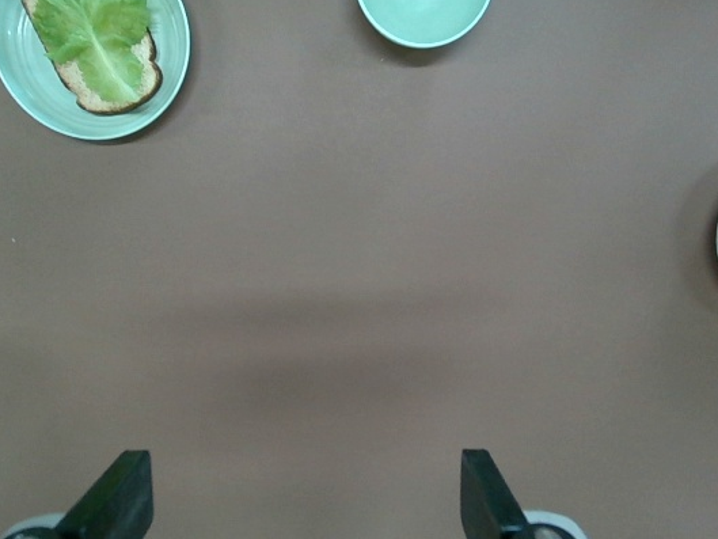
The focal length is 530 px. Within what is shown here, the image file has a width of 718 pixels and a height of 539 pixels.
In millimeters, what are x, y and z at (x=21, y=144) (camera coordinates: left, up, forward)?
(363, 134, 546)

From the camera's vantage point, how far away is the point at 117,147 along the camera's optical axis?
552mm

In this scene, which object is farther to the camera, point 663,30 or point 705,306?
point 705,306

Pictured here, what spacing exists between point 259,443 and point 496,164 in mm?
417

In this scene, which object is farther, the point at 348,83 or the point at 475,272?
the point at 475,272

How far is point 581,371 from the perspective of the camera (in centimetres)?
62.4

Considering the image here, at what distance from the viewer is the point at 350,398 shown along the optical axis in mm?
613

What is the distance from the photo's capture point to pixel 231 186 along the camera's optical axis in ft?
1.85

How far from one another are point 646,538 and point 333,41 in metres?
0.70

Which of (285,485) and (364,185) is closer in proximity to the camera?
(364,185)

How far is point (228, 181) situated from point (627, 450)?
0.57 m

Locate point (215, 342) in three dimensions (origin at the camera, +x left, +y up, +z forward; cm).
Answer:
(16.4, -8.3, 59.3)

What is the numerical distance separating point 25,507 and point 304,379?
373 millimetres

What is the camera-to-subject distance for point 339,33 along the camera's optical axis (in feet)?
1.79

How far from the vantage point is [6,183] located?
21.71 inches

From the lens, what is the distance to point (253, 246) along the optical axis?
57.7cm

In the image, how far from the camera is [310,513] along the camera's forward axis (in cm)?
63.6

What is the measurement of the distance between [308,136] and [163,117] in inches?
6.13

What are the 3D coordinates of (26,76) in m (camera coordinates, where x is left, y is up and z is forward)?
(0.341, 0.198, 0.520)

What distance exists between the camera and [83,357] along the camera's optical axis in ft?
1.93

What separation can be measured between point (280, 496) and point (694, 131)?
62.9 centimetres
